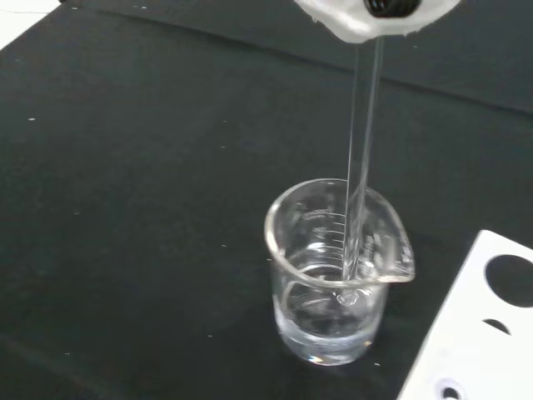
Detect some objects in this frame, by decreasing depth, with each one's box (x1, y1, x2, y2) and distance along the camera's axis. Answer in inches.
- clear glass beaker: [265, 179, 414, 365], 10.6 in
- white rack with holes: [398, 231, 533, 400], 9.1 in

